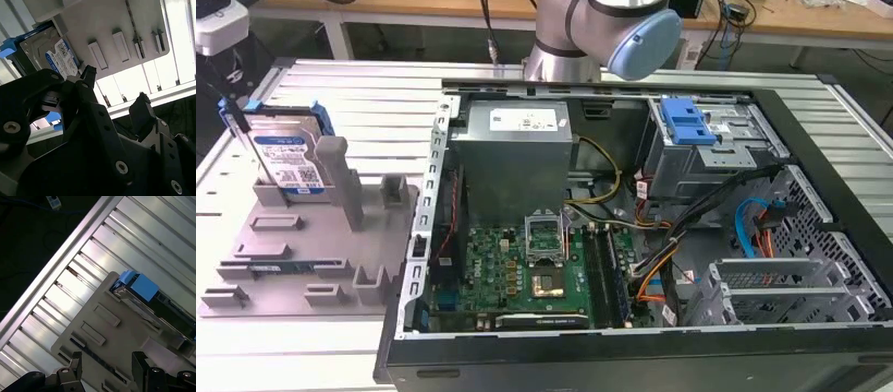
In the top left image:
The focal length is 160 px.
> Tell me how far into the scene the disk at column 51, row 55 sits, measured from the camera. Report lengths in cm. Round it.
The disk at column 51, row 55 sits about 21 centimeters away.
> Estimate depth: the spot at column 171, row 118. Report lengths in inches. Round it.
Roughly 55 inches from the viewpoint.
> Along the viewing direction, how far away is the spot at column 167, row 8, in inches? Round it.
The camera is 10 inches from the spot at column 167, row 8.
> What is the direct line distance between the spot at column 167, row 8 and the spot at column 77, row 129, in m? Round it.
Just about 0.28 meters.
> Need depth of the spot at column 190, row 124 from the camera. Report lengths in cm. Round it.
The depth is 143 centimeters.
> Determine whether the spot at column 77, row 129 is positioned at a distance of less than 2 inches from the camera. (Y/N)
N
